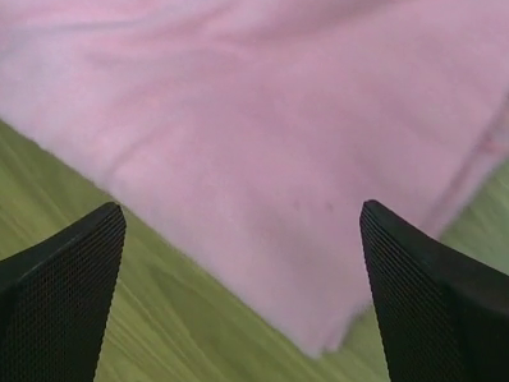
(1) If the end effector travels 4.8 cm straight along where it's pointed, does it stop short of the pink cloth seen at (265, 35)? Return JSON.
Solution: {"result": true}
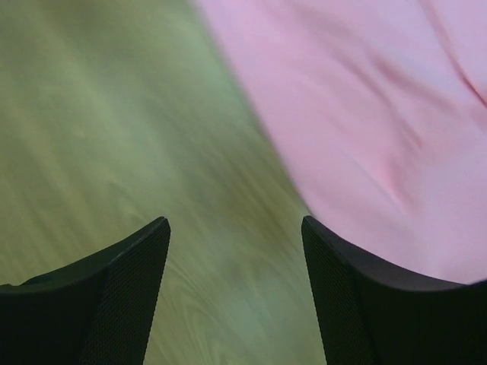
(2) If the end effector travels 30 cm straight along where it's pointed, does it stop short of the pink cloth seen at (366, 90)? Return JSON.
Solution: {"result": false}
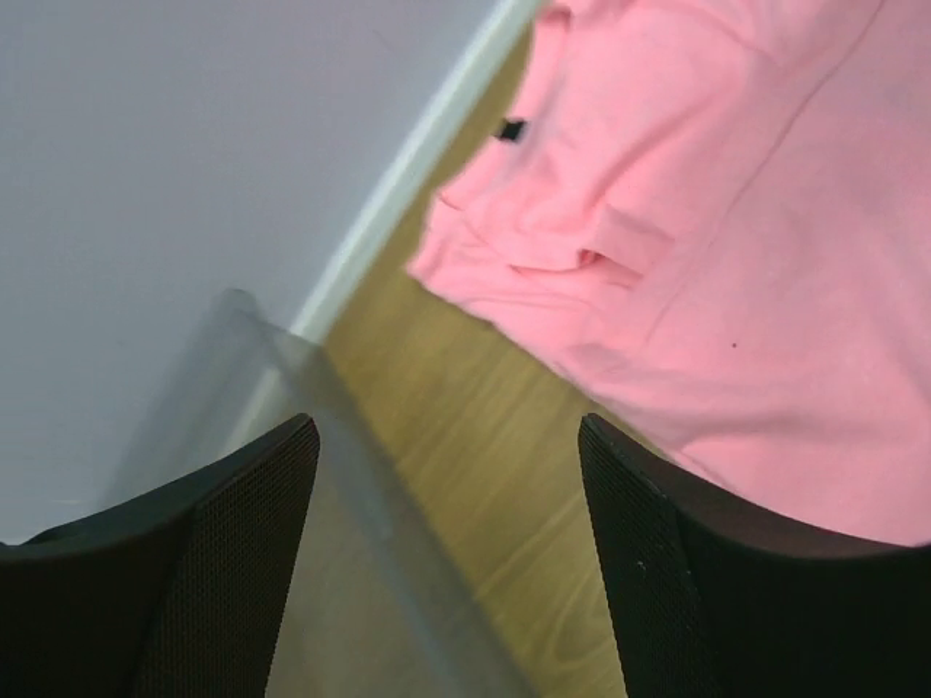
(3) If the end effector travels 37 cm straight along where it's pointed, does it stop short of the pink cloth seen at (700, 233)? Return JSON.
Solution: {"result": false}
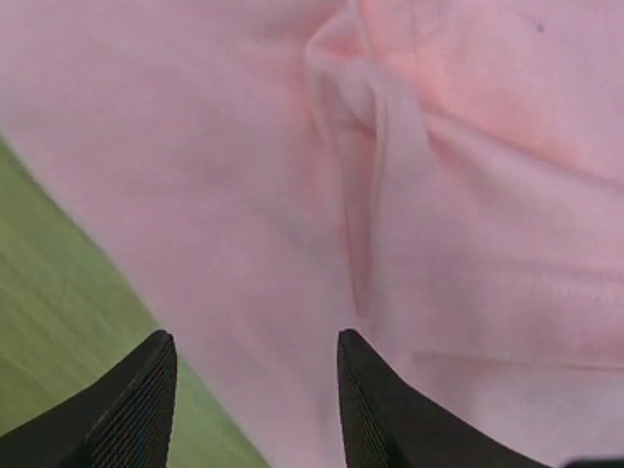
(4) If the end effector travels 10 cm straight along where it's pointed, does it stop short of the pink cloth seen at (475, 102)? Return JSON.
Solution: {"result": false}
